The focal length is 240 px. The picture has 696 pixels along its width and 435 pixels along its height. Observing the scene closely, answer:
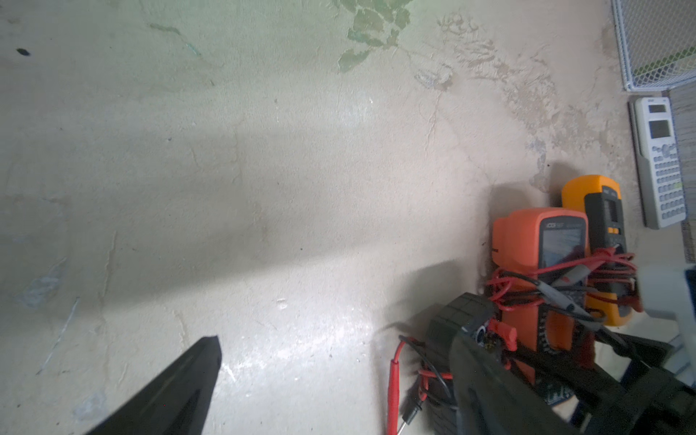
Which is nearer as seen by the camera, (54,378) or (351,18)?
(54,378)

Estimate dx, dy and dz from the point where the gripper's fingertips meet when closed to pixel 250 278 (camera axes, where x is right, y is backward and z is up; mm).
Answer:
(-60, -71, 8)

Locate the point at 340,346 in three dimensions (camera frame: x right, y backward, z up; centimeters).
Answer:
(0.1, -18.5, -9.6)

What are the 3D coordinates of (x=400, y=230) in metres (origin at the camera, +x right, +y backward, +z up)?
(0.052, -0.206, -0.014)

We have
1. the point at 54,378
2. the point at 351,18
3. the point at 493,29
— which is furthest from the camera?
the point at 493,29

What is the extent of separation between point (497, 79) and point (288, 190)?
0.245 m

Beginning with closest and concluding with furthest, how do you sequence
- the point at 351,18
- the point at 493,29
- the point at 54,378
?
the point at 54,378
the point at 351,18
the point at 493,29

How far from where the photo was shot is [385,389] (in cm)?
19.6

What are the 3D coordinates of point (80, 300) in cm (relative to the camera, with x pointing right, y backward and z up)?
(-14.5, -13.6, -4.7)

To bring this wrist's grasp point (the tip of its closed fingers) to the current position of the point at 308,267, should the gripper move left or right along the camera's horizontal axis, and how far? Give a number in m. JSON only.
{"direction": "left", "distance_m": 0.023}

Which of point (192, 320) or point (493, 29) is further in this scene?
point (493, 29)

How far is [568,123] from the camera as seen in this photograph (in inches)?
11.43

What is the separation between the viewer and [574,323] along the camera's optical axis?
0.207 metres

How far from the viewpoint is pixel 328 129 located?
0.622 feet

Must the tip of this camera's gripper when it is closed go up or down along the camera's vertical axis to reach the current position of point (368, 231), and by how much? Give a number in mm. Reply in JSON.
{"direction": "up", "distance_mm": 36}

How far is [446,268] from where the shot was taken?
22.1 cm

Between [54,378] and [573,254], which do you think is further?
[573,254]

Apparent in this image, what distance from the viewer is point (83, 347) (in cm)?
13.6

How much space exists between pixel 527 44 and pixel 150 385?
0.400 meters

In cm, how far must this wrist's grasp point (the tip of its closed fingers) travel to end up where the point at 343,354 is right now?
10.4

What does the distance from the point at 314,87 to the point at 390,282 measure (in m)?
0.158

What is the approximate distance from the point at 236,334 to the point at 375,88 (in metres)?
0.204

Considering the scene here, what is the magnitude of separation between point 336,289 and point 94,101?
188mm

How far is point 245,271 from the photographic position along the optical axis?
0.166 metres

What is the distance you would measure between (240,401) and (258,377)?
0.64 inches

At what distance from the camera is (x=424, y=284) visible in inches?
8.37

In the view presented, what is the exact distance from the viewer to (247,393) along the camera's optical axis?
16.3 cm
